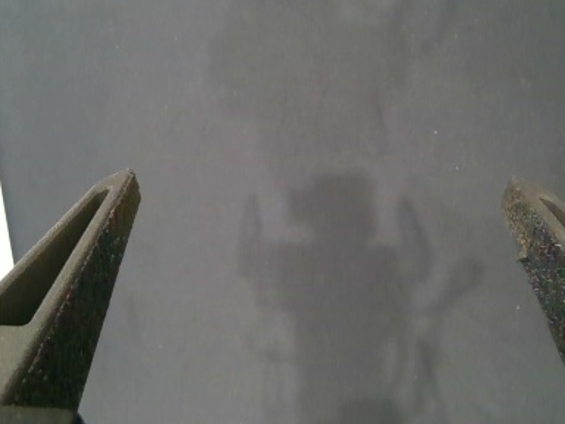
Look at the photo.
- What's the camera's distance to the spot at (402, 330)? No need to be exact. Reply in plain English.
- Somewhere near 341 millimetres.
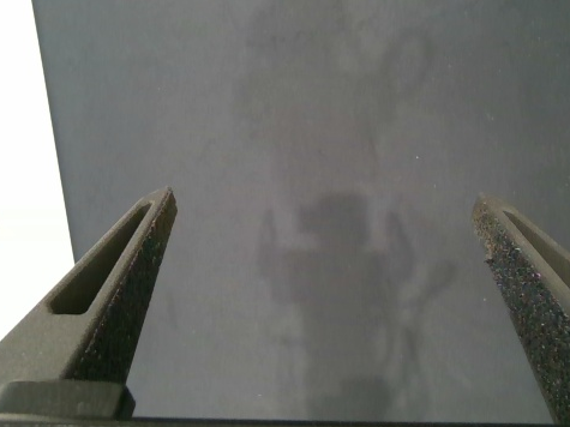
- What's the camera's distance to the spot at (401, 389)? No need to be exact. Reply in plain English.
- Somewhere near 340 millimetres.
